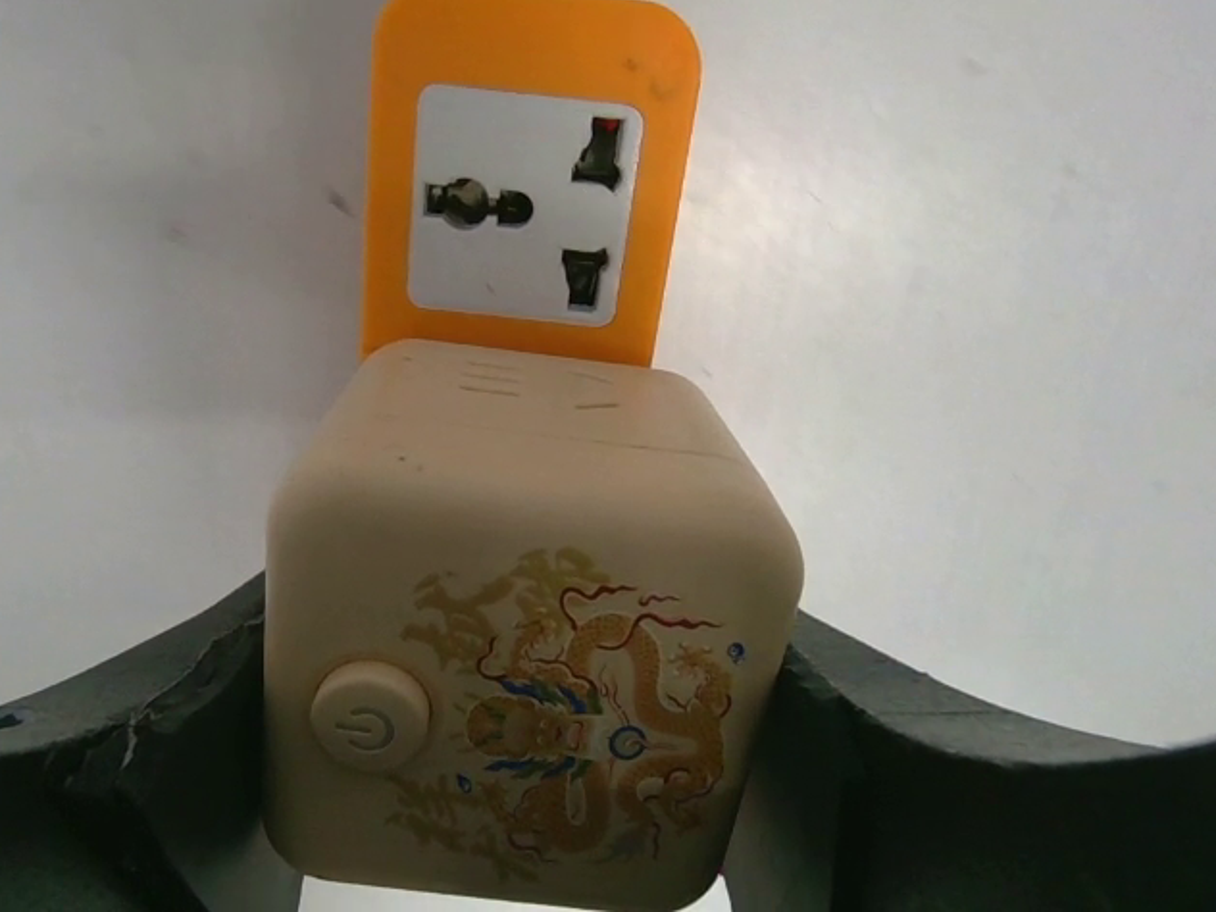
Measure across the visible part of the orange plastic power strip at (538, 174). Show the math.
Actual span ≈ 4.5 cm
Edges: (370, 169), (681, 180)
Apparent span = √((681 - 370)² + (180 - 169)²) = 311 px
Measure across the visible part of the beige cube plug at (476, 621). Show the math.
Actual span ≈ 5.1 cm
Edges: (268, 597), (782, 657)
Apparent span = √((782 - 268)² + (657 - 597)²) = 517 px
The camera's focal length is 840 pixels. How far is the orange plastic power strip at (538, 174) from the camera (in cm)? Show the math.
Distance = focal length · actual span / apparent span = 840 · 4.5 / 311 = 12.2 cm
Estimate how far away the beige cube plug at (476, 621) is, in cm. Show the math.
Distance = focal length · actual span / apparent span = 840 · 5.1 / 517 = 8.3 cm
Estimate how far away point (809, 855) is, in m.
0.083
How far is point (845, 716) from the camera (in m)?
0.075
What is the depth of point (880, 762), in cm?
6.7
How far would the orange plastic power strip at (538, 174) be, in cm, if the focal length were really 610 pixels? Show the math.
Distance = focal length · actual span / apparent span = 610 · 4.5 / 311 = 8.8 cm
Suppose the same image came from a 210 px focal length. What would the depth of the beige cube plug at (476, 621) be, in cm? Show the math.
Distance = focal length · actual span / apparent span = 210 · 5.1 / 517 = 2.1 cm
